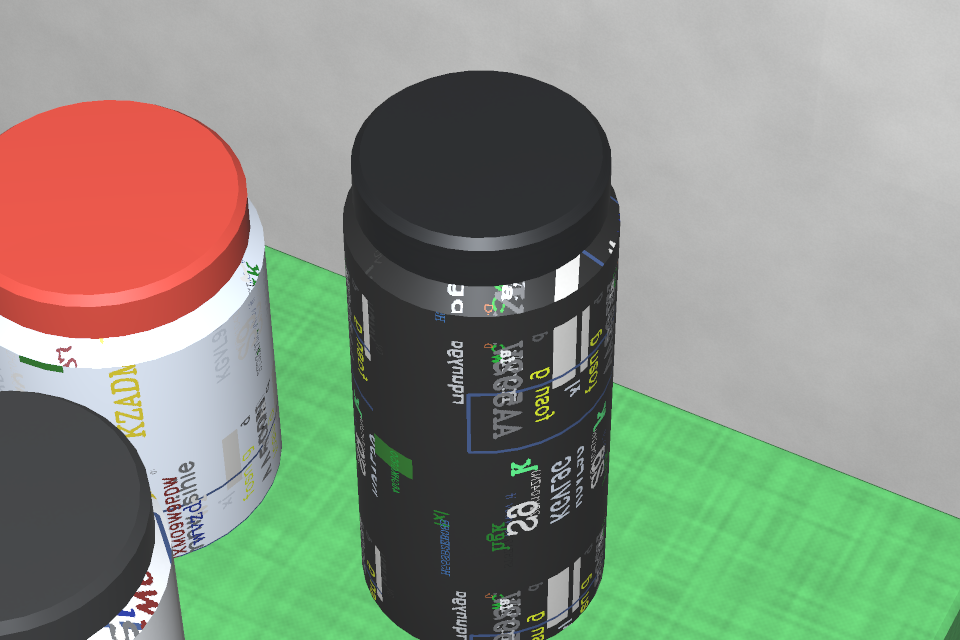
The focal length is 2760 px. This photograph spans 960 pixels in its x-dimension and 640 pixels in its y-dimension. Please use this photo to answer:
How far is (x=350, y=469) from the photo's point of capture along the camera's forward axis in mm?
741

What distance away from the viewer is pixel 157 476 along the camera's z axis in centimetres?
68.9

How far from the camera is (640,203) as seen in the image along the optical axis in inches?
39.22

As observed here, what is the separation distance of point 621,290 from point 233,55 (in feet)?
0.570

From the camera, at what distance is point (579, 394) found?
63.4 centimetres

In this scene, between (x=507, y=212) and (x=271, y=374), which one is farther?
(x=271, y=374)

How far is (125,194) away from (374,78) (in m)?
0.362

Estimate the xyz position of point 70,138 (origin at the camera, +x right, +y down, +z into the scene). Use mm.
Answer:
(-101, -45, 682)

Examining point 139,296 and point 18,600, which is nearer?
point 18,600

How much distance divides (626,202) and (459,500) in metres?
0.366

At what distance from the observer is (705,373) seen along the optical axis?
104.1 cm

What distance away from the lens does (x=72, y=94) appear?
112.0 centimetres

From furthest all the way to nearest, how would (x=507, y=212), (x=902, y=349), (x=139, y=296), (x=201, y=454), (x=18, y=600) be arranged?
(x=902, y=349) → (x=201, y=454) → (x=139, y=296) → (x=507, y=212) → (x=18, y=600)

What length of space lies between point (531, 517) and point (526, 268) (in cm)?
8.3

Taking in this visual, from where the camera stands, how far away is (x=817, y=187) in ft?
3.105

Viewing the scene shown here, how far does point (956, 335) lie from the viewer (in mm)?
961

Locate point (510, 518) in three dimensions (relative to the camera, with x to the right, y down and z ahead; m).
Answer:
(0.007, 0.047, 0.654)

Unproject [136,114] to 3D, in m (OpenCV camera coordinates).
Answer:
(-0.086, -0.051, 0.688)

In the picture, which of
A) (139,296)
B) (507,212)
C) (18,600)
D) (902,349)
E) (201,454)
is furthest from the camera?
(902,349)

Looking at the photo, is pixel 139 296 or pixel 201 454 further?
pixel 201 454

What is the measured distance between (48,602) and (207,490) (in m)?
0.147

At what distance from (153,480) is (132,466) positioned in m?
0.110

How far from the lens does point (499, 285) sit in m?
0.598
